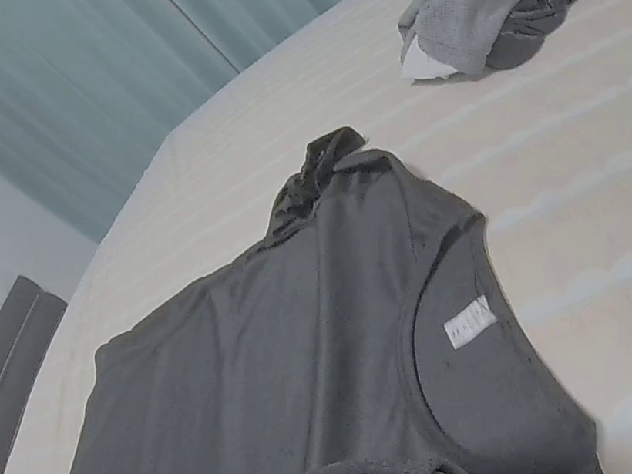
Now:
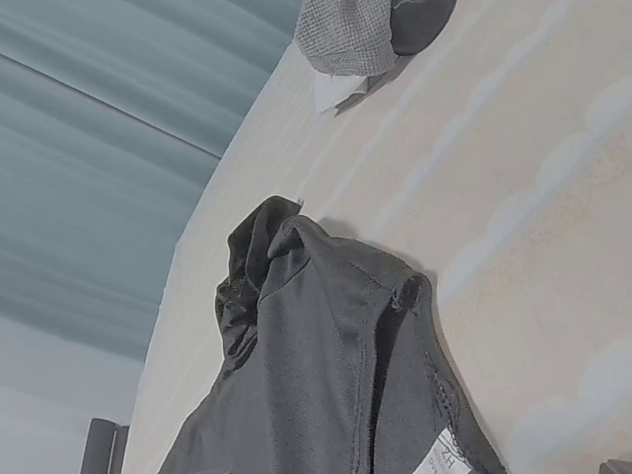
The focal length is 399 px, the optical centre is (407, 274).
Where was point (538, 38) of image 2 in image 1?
[592, 105]
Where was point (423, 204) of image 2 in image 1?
[486, 175]
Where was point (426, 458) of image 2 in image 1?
[462, 313]
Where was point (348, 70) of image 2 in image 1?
[448, 61]
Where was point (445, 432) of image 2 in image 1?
[481, 298]
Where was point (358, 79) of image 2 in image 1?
[451, 69]
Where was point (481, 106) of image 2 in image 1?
[542, 130]
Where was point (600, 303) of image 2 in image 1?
[586, 253]
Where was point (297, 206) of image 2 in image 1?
[363, 140]
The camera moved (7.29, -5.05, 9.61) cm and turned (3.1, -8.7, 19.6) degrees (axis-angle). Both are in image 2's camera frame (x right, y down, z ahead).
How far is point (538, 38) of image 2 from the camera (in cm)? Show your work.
Match in image 1: (592, 105)
Lens distortion: too large to triangulate
Depth ≈ 18.0 cm
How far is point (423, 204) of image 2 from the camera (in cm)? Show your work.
Match in image 1: (486, 175)
Lens distortion: small
Corrected for the turn = (486, 175) rotated by (-3.1, 8.7, -19.6) degrees = (513, 163)
Parallax in x = 513 − 423 = 90 px
Pixels from centre = 513 − 407 = 106 px
Depth = (focal length × move right − pixels from centre × move ahead) / parallax = (399 × 7.29 − 106 × 9.61) / 90 = (2908.71 − 1018.66) / 90 = 1890.05 / 90 = 21.0 cm
